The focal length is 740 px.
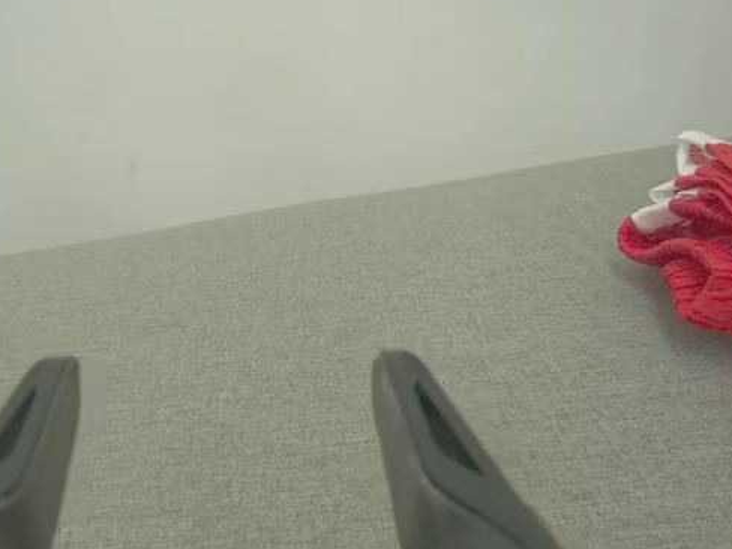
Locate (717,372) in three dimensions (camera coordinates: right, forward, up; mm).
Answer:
(126, 282, -36)

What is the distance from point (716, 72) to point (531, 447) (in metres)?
0.506

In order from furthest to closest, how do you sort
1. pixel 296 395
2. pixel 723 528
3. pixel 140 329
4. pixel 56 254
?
pixel 56 254
pixel 140 329
pixel 296 395
pixel 723 528

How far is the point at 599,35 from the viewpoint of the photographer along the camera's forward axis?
0.627 metres

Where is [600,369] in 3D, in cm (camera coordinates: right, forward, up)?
(8.7, 28.8, -3.6)

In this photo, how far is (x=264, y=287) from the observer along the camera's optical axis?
370 millimetres

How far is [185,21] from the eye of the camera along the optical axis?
58.4cm

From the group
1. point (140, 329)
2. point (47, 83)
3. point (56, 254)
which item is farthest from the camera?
point (47, 83)

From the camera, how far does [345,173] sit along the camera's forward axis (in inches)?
25.68

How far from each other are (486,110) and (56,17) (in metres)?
0.354

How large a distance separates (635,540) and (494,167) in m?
0.477

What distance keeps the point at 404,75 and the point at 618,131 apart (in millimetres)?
189

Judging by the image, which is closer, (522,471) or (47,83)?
(522,471)

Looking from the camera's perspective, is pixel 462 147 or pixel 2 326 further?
pixel 462 147

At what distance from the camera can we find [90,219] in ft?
2.097

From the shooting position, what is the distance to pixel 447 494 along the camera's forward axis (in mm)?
83

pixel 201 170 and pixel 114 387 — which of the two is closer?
pixel 114 387

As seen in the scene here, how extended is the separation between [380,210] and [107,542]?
0.277 m

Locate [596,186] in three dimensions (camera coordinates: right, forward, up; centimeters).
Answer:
(13.0, 45.1, 4.9)

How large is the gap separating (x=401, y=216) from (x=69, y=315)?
0.641ft

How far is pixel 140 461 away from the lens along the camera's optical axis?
0.842 feet

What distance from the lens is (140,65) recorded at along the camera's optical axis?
0.593m

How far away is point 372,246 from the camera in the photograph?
0.404 meters
